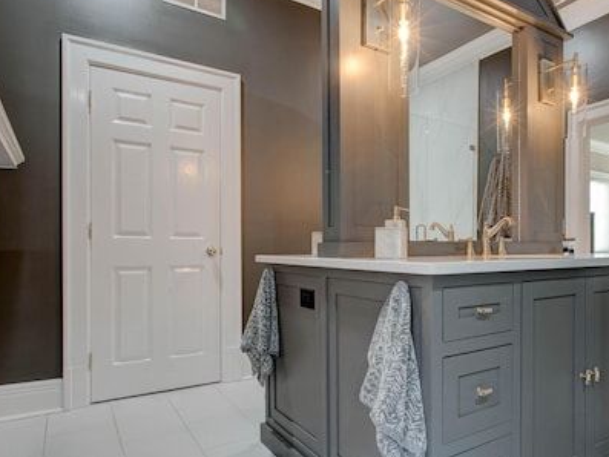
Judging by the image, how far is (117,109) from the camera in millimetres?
3031

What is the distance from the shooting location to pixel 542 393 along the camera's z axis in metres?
1.34

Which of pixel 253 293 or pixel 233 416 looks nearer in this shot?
pixel 233 416

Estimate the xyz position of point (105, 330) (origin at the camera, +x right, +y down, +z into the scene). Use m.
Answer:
(-1.22, 0.65, 2.91)

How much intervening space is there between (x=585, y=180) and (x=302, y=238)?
2486mm

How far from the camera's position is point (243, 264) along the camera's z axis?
3.32 meters

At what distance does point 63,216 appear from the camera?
2863mm

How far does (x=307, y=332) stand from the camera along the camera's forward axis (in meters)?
1.76

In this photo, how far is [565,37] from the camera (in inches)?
97.9

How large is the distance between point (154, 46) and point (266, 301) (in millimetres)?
2069

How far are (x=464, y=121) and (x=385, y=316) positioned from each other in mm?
1447

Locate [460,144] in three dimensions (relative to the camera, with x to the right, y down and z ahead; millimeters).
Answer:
(832, -439, 2210)

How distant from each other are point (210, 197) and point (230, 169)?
250mm

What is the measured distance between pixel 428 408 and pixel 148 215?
2.43 meters

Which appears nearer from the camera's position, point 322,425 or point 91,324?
point 322,425

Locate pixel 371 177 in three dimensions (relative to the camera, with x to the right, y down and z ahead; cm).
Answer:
(30, -22, 184)

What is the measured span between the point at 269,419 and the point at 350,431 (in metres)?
0.73

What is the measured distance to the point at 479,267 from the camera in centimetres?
117

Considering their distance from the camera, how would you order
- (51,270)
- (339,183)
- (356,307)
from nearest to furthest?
(356,307) < (339,183) < (51,270)

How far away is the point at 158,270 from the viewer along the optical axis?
307cm

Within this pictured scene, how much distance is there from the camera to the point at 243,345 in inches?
79.4

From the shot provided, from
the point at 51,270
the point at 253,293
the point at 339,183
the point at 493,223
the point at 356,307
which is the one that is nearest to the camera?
the point at 356,307

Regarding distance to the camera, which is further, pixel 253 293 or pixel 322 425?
pixel 253 293
